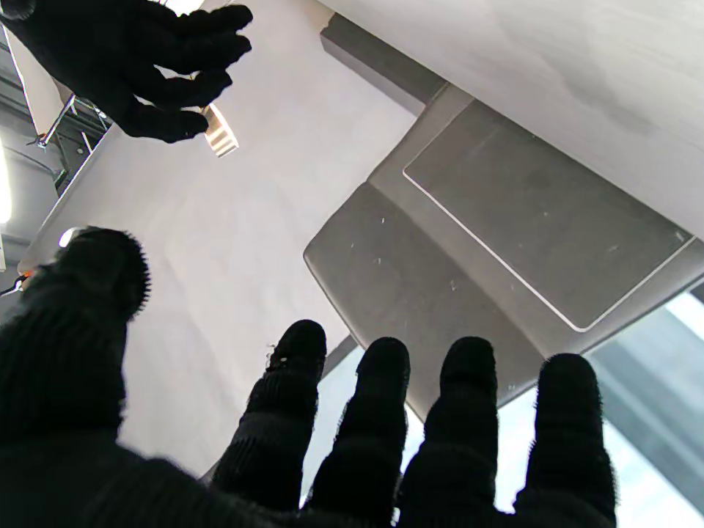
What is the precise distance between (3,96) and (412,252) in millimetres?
3589

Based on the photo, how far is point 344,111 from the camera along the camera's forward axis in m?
0.70

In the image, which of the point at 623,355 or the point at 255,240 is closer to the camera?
the point at 623,355

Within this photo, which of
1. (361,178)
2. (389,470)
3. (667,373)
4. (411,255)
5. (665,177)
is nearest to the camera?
(389,470)

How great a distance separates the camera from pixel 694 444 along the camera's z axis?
16.27 inches

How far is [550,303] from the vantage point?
49.4 cm

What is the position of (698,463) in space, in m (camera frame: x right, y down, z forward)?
(0.339, 0.197, 0.409)

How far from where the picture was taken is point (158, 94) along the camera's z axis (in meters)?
0.27

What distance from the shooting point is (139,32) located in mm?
252

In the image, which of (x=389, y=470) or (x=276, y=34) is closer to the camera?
(x=389, y=470)

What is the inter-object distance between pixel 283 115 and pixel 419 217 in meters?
0.35

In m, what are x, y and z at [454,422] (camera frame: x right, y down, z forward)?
(0.030, 0.047, 0.121)

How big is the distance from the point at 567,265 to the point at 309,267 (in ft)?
1.21

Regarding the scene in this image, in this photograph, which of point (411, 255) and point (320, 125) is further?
point (320, 125)

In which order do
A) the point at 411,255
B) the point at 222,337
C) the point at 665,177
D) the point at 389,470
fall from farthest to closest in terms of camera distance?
the point at 222,337
the point at 411,255
the point at 665,177
the point at 389,470

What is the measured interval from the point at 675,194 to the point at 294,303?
519 millimetres

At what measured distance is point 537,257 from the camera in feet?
1.67

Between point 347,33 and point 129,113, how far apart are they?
55.8cm

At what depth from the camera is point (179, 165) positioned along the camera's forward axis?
845 millimetres

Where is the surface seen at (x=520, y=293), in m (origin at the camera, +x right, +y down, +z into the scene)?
(0.206, 0.037, 0.511)

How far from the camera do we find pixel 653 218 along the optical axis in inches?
18.10

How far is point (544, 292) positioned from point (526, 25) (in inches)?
11.80

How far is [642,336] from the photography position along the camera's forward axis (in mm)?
452
